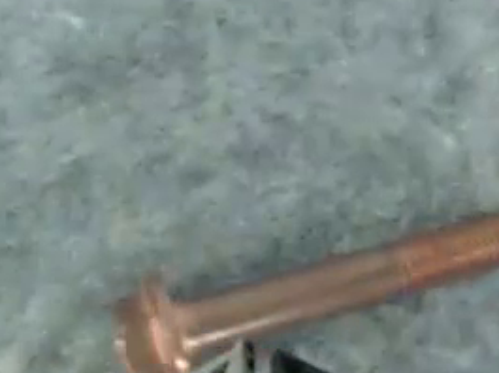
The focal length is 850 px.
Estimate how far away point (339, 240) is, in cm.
15.6
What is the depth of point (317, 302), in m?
0.15
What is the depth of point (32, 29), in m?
0.15
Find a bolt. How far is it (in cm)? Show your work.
Location: (317, 294)
Endpoints: (115, 348), (496, 213)
Apparent span = √((496 - 115)² + (348 - 213)²) = 404 px
Real span ≈ 7.1 cm
Distance = focal length × real span / apparent span = 850 × 7.1 / 404 = 14.9 cm
